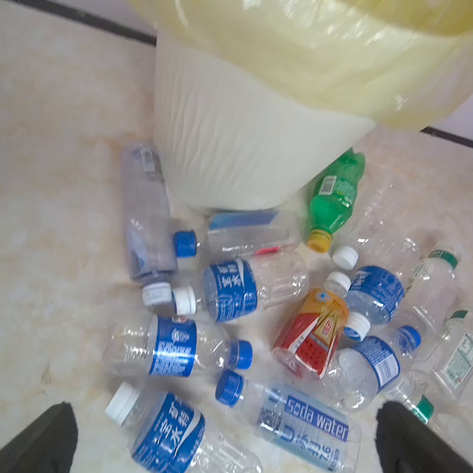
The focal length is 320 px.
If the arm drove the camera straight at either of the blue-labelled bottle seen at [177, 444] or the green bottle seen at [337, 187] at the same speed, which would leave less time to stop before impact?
The blue-labelled bottle
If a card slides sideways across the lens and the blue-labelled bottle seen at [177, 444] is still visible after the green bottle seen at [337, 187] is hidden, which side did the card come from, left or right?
Right
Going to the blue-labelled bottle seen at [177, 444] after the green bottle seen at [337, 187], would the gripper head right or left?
Left
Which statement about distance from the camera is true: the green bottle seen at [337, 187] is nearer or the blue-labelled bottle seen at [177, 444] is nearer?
The blue-labelled bottle is nearer
